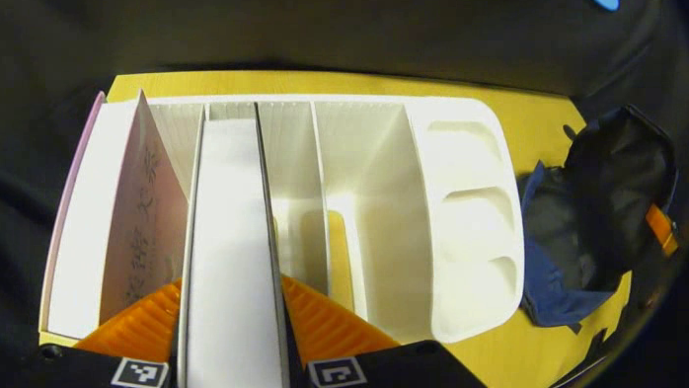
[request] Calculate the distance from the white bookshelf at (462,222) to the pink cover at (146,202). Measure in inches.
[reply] 9.8
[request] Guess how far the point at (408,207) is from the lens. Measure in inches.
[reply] 11.1
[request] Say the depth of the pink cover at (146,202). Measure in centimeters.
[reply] 17.1
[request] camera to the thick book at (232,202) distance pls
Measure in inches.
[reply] 6.0
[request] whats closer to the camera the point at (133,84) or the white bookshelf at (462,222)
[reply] white bookshelf at (462,222)
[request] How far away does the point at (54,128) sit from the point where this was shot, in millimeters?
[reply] 345
